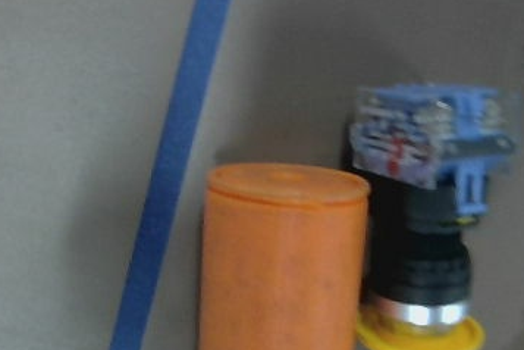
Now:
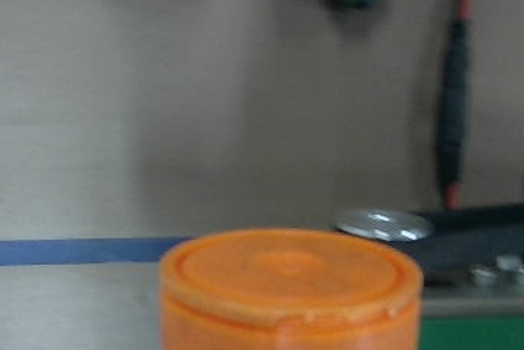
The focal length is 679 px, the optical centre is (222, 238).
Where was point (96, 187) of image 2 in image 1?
out of view
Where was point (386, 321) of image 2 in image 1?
moved
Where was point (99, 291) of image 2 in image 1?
out of view
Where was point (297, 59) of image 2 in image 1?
out of view
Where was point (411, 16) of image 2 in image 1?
out of view
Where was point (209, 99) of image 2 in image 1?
out of view
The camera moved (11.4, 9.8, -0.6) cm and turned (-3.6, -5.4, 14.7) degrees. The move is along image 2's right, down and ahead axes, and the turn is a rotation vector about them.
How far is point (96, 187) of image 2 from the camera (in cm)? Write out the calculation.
In image 1: out of view, so can't triangulate
Depth by eye ≈ 25.9 cm
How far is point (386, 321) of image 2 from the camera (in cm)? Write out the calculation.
In image 1: it moved, so can't triangulate
Depth by eye ≈ 11.4 cm
